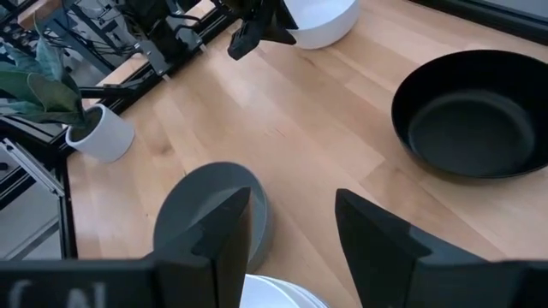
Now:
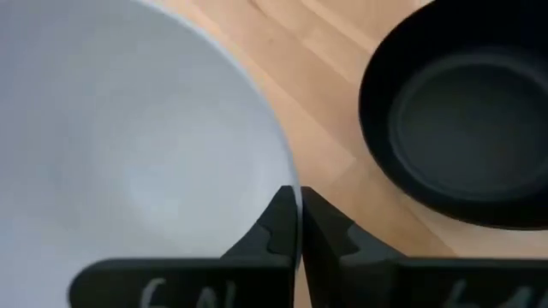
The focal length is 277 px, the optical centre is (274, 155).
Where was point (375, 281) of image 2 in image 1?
on the gripper
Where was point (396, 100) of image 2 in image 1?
[413, 120]
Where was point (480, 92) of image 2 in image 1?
[469, 116]
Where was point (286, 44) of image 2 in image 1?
[333, 87]
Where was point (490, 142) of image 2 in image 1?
[477, 146]
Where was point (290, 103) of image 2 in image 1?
[336, 123]
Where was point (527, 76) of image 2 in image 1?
[497, 107]
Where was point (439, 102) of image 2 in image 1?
[442, 122]
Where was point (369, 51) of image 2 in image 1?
[393, 92]
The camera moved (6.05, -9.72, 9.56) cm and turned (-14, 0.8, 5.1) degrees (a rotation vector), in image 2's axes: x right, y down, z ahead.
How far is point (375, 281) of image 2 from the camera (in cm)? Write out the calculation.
Match in image 1: it moves with the camera, so can't triangulate
Depth by eye ~ 4.5 cm
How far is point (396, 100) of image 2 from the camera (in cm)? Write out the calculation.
Match in image 1: (413, 120)
Lens distortion: small
Corrected for the turn = (413, 120) rotated by (14, -0.8, -5.1) degrees = (411, 35)
Parallax in y = 35 - 100 = -65 px
Pixels from centre = 35 - 155 = -120 px
Depth = (focal length * move down - pixels from centre * move ahead) / parallax = (277 * (-9.72) - (-120) * 9.56) / (-65) = (-2692.44 - (-1147.2)) / (-65) = -1545.24 / (-65) = 23.8 cm
